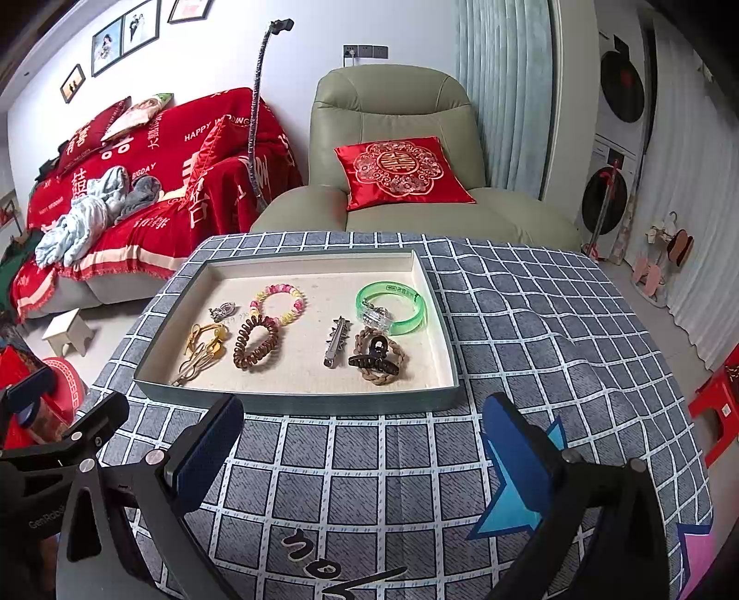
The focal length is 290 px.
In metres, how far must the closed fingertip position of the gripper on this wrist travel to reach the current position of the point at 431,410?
0.112

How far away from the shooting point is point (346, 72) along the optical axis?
92.1cm

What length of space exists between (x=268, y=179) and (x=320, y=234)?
834 millimetres

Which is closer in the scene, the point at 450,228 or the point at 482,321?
the point at 482,321

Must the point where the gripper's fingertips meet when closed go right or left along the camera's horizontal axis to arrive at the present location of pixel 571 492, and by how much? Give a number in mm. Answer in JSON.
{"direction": "right", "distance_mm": 50}

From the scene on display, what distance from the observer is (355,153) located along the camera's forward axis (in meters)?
0.924

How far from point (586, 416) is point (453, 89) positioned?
1.383 metres

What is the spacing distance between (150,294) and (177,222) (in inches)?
15.86

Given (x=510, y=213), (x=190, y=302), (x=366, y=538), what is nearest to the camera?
(x=366, y=538)

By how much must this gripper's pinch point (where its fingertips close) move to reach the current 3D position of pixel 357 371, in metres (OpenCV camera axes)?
(-0.005, 0.014, 0.121)

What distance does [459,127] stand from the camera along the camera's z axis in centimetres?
100.5

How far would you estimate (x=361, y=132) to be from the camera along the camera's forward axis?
3.287ft

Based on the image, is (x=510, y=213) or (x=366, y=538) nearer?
(x=366, y=538)

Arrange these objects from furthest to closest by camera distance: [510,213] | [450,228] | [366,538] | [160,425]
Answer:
1. [510,213]
2. [450,228]
3. [160,425]
4. [366,538]

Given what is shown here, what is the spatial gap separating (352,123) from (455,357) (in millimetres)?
1126

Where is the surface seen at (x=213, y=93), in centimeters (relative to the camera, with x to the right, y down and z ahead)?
(-85.5, -128.2, 108.6)

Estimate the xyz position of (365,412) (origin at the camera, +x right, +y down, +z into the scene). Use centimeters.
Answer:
(0.3, 7.7, 21.5)

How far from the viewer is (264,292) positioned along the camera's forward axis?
332 millimetres

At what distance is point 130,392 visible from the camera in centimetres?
22.8

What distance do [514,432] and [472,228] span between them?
713 mm

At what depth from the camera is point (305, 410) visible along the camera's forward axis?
0.693ft

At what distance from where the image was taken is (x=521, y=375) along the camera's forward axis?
242 mm

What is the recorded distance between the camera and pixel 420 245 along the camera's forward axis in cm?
43.1

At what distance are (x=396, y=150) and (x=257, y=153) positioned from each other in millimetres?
582

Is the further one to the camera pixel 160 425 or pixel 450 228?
pixel 450 228

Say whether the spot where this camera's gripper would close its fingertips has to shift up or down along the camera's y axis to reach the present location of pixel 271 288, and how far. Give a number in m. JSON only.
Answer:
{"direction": "up", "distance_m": 0.069}

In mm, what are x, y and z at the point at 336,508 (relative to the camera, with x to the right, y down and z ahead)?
(-17, 133, 163)
